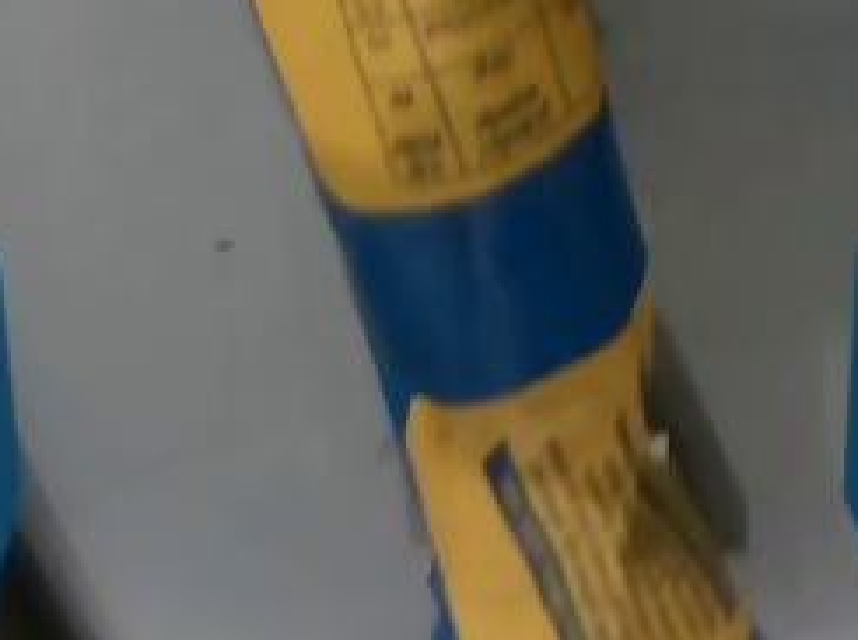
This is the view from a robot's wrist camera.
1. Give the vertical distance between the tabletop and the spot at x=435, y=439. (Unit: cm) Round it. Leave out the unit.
3
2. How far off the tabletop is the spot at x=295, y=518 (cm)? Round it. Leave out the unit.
0
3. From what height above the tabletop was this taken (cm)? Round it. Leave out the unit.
22
